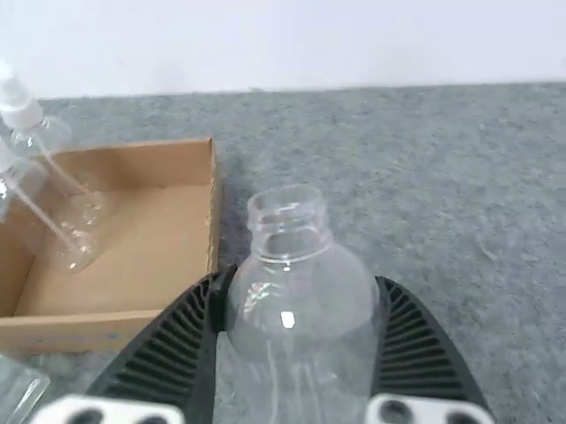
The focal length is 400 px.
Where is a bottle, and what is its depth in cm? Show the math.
Pixel: (303, 318)
Endpoints: (227, 304), (378, 304)
Apparent size = 378 - 227 = 151 px
Actual size ≈ 4.4 cm
Distance = focal length · actual size / apparent size = 400 · 4.4 / 151 = 11.7 cm
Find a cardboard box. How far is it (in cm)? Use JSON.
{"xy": [157, 234], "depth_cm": 34.8}
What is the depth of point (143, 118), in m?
0.462
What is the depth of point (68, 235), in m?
0.348
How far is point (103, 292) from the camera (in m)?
0.314
